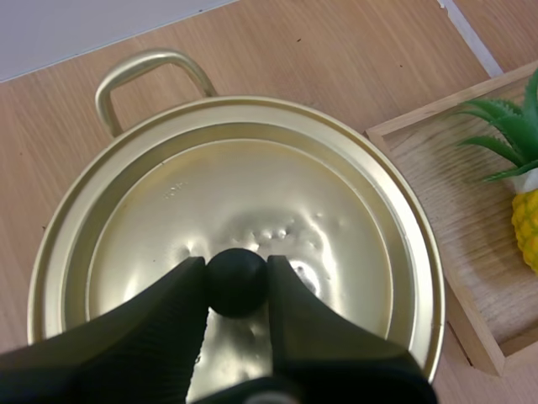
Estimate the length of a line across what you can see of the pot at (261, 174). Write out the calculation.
Physical span ≈ 16.2 cm
Edges: (68, 193), (430, 227)
Span in the image = √((430 - 68)² + (227 - 193)²) = 364 px
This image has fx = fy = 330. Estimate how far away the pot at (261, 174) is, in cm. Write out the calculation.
Distance = focal length · physical span / span in the image = 330 · 16.2 / 364 = 14.7 cm
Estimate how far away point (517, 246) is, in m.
0.213
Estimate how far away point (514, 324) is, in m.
0.201
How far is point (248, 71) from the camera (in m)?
0.249
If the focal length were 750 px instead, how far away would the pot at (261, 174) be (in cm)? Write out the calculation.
Distance = focal length · physical span / span in the image = 750 · 16.2 / 364 = 33.4 cm
